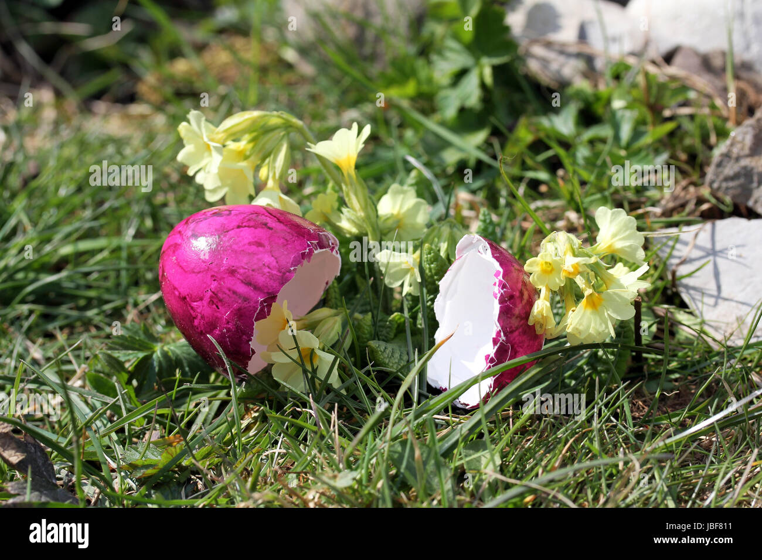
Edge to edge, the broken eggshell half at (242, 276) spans 4 centimetres.
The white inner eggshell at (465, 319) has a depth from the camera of 24 centimetres.
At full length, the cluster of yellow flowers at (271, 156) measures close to 7 centimetres.
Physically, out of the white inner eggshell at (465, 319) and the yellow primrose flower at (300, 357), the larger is the white inner eggshell.
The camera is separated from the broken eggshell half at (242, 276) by 22 centimetres.
